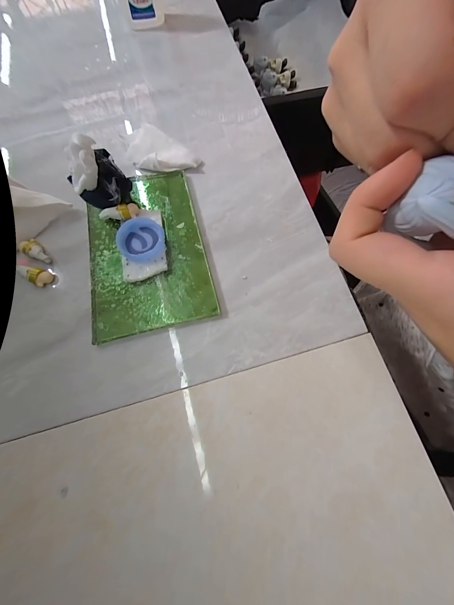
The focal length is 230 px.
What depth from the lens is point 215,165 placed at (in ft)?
0.534

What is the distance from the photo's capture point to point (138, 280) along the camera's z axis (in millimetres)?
131

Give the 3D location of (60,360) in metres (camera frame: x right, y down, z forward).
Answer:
(-0.090, 0.031, 0.125)

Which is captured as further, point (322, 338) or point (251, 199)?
point (251, 199)

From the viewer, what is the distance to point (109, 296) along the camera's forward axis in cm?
12.9

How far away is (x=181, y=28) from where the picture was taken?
0.670 ft

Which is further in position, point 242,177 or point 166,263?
point 242,177

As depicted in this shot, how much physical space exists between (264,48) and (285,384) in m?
0.614

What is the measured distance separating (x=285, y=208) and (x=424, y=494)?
167 millimetres

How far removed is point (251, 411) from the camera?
119mm

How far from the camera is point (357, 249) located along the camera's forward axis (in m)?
0.091

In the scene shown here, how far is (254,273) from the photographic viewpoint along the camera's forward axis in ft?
0.456

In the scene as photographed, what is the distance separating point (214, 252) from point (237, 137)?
0.095m

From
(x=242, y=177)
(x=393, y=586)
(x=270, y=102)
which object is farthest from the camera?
(x=270, y=102)

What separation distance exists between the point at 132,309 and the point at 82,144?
87 mm

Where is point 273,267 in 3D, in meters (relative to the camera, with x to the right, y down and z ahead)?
(0.028, -0.021, 0.140)

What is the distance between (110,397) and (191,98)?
0.219 m

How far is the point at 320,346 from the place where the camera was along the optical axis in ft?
0.418

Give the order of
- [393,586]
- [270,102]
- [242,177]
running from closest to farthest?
1. [393,586]
2. [242,177]
3. [270,102]

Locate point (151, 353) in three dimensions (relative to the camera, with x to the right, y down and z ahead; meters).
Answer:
(-0.041, 0.028, 0.126)

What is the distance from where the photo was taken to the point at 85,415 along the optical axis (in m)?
0.116

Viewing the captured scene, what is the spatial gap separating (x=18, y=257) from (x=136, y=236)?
7.2 cm
